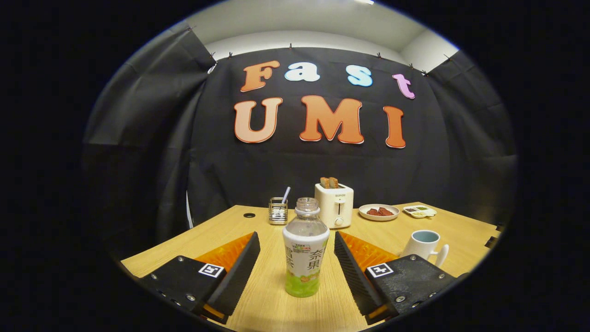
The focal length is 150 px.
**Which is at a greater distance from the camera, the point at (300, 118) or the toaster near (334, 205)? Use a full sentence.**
Looking at the point at (300, 118) and the toaster near (334, 205), the one further back is the point at (300, 118).

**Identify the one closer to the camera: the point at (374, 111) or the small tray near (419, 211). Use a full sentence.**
The point at (374, 111) and the small tray near (419, 211) differ in depth, and the closer of them is the small tray near (419, 211).

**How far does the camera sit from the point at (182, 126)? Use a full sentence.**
The camera sees the point at (182, 126) at a depth of 65.0 cm.

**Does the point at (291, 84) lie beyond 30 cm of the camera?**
yep

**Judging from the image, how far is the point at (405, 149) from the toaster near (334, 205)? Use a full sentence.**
The estimated distance from the toaster near (334, 205) to the point at (405, 149) is 59.6 cm.

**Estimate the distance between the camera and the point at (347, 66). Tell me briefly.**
The depth of the point at (347, 66) is 67.0 cm.

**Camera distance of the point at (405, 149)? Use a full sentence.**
Looking through the camera, the point at (405, 149) is about 68.0 cm away.

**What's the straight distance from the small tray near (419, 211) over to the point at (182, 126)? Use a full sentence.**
The direct distance between the small tray near (419, 211) and the point at (182, 126) works out to 133.8 cm.

